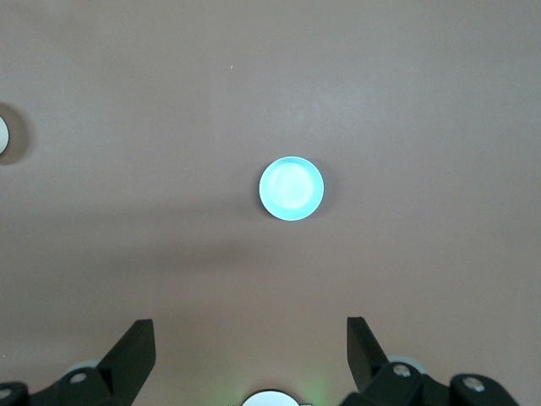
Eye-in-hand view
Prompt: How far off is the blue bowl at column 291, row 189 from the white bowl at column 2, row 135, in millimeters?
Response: Somewhere around 559 mm.

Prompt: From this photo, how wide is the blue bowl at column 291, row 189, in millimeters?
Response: Around 123 mm, I'd say.

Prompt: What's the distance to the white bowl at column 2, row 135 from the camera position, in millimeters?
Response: It's roughly 615 mm from the lens.

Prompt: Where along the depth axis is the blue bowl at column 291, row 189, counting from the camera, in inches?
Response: About 25.1 in.

